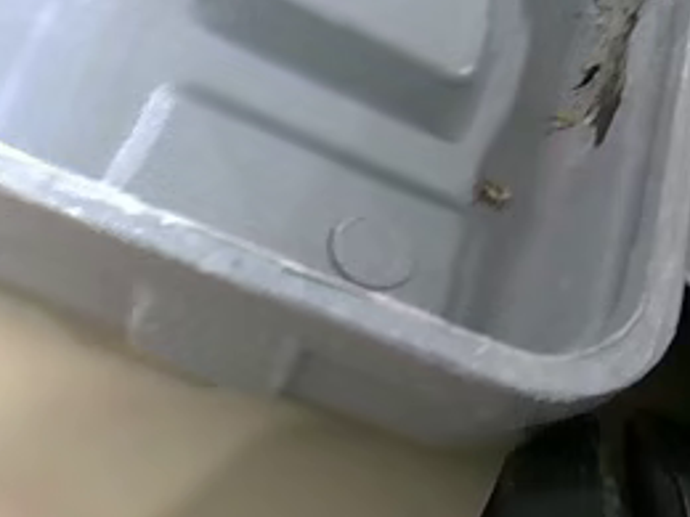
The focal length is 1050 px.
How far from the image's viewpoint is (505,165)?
0.358 ft

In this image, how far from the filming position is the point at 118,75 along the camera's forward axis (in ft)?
0.340

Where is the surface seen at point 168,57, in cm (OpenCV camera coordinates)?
(-1.6, -1.9, 10.6)

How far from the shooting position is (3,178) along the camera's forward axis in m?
0.074

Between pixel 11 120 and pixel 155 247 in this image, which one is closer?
pixel 155 247

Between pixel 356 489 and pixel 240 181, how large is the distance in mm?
30

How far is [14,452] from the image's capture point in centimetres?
9.4

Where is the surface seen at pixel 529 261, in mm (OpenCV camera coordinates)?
(18, 0, 99)

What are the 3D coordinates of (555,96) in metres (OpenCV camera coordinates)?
(0.023, -0.018, 0.114)

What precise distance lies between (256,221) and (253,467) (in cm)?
2.2

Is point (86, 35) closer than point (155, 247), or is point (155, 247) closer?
point (155, 247)

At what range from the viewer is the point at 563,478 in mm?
76

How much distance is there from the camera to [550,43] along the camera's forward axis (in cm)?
12.0

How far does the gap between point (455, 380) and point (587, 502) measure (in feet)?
0.043

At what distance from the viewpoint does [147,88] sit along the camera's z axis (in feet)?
0.340

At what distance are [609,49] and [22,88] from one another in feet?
0.189

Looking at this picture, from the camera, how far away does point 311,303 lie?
0.246 feet

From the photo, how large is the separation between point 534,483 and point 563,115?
0.048 metres

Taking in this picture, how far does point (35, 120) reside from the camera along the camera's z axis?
9.8 centimetres

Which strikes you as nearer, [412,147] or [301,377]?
[301,377]
